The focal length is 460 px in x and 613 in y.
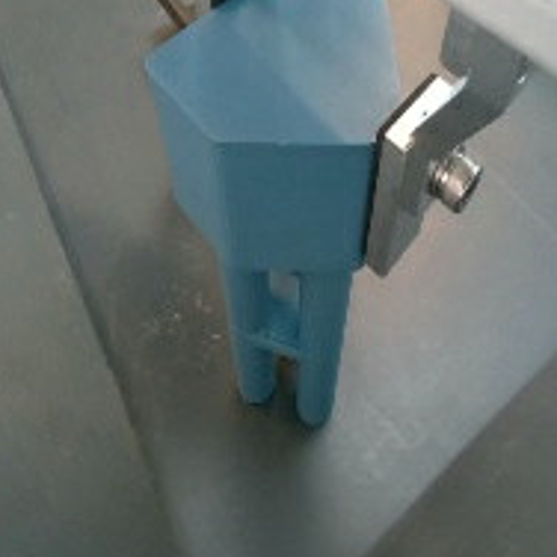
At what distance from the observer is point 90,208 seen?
0.298 m

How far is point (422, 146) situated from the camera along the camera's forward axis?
10.8cm

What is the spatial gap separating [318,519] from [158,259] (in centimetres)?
14.4

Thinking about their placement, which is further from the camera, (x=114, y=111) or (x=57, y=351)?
(x=114, y=111)

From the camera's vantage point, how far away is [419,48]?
0.357 meters

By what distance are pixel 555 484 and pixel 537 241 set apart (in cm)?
13.6

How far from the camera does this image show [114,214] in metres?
0.295

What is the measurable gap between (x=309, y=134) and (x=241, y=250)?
0.039 metres

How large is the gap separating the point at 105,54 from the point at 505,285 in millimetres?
319

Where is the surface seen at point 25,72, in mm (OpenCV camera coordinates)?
(-199, -121, 359)

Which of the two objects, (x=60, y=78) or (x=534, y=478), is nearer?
(x=534, y=478)

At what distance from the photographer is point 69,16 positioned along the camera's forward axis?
1.275 feet

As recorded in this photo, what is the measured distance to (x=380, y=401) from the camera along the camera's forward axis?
23.8 centimetres

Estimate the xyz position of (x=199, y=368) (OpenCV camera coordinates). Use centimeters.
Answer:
(-4.2, 3.6, 24.9)

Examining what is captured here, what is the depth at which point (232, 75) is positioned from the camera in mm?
130

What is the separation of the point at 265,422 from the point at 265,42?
147 millimetres

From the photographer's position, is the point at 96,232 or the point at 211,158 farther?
the point at 96,232

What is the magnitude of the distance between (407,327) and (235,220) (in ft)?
0.487

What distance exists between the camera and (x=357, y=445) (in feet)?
0.752

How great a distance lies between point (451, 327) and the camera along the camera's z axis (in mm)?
254

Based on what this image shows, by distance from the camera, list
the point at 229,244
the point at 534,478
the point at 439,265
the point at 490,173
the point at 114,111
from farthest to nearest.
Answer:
the point at 114,111 → the point at 490,173 → the point at 439,265 → the point at 534,478 → the point at 229,244

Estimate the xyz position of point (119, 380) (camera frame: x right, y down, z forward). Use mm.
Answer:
(-84, 40, 248)

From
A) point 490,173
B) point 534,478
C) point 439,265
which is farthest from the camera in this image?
point 490,173
